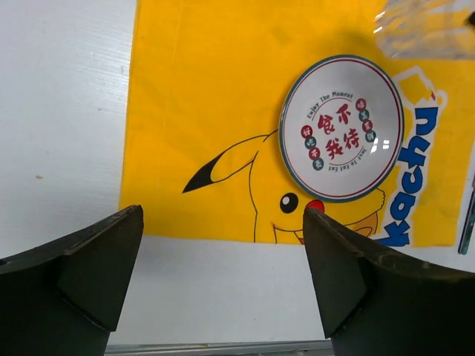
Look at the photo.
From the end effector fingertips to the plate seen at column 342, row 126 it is 0.325 m.
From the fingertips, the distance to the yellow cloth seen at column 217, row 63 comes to 0.263 m.
